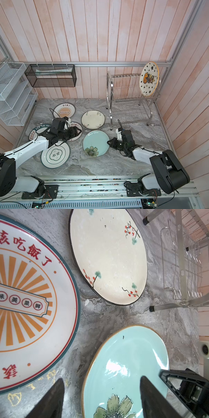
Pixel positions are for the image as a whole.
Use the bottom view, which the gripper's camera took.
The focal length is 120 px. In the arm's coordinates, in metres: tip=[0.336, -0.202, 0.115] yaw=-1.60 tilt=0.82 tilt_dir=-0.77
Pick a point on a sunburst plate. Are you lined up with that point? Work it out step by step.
Sunburst plate: pixel (1, 299)
Where the gripper would land if it went straight down: (60, 359)
Error right in the image ~ -0.071 m
Error up in the image ~ 0.074 m
Image right, in the arm's axes = (cos(yaw), sin(yaw)) = (cos(-1.60), sin(-1.60)) = (-0.029, -1.000)
Image up, in the arm's axes = (-sin(yaw), cos(yaw)) = (1.000, -0.029)
Move = error right * image right + error up * image up = -0.071 * (-0.029, -1.000) + 0.074 * (1.000, -0.029) = (0.076, 0.069) m
Target = tip + move = (0.336, -0.202) + (0.076, 0.069) = (0.412, -0.133) m
Distance to move = sqrt(0.076**2 + 0.069**2) = 0.103 m
Lined up (within 0.02 m)? 0.103 >= 0.02, so no
